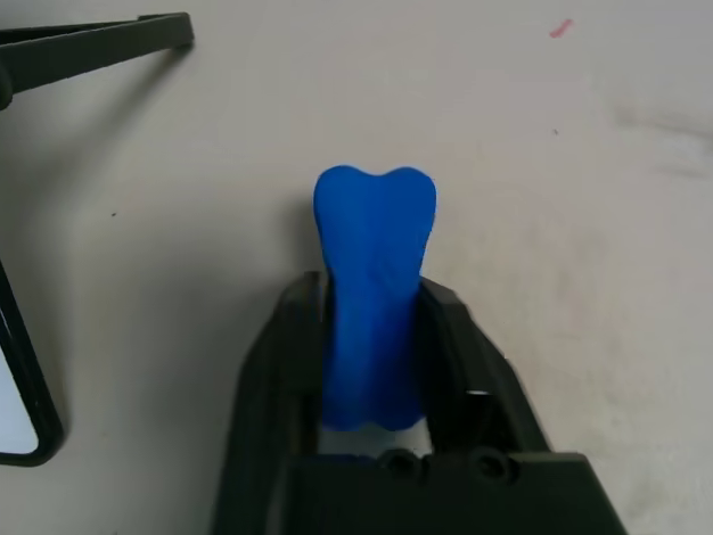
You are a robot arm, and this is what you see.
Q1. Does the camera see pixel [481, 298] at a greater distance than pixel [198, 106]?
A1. No

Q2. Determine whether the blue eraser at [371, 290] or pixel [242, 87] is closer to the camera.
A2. blue eraser at [371, 290]

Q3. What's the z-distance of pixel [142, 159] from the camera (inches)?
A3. 6.8

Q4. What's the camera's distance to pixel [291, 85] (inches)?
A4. 6.6

